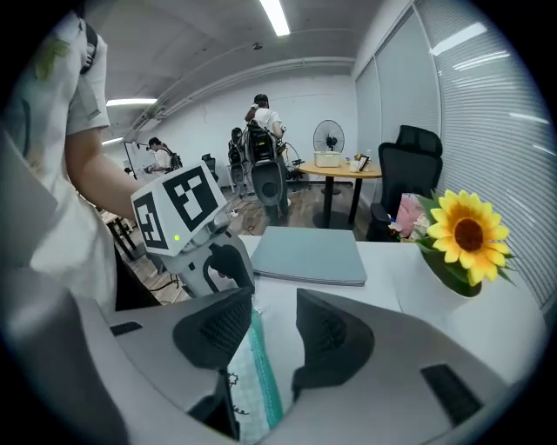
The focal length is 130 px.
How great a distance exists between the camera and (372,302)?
6.26 inches

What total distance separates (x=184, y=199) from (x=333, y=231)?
0.298 meters

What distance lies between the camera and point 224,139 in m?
2.642

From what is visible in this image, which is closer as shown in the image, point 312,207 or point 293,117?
point 312,207

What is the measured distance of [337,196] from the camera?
7.574 feet

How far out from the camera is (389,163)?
2.267 feet

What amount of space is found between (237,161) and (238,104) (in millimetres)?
1416

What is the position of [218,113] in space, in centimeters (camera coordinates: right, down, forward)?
(-131.1, -252.4, 236.3)

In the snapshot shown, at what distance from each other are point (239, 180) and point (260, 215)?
1.033 metres

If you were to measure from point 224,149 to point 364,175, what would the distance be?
2.966m

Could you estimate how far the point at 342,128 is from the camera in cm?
210.9

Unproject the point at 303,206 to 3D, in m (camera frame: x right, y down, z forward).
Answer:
(0.431, -0.261, 2.038)

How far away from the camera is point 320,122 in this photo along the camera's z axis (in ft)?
7.100

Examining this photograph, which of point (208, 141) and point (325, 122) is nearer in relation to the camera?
point (325, 122)

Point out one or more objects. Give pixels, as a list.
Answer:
- teal band (262,375)

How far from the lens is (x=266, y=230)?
1.083 ft

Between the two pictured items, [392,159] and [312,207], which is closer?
[392,159]

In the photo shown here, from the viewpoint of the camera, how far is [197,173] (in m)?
0.115
